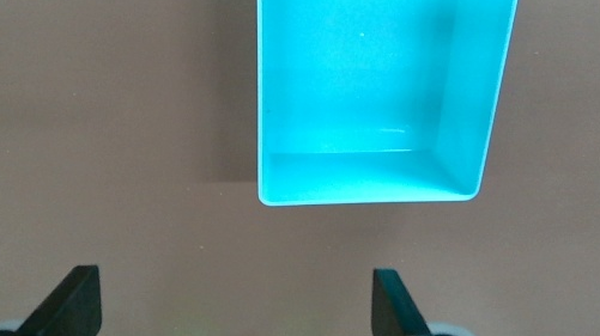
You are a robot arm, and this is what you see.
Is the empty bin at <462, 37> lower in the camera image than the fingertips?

No.

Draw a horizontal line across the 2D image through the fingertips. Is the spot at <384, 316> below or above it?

In the 2D image, the spot at <384, 316> is below the fingertips.

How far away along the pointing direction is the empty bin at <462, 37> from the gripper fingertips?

36.5 cm along the approach axis.

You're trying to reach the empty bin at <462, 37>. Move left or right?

Right, I think.

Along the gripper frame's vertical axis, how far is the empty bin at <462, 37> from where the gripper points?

Move 10.0 cm up.

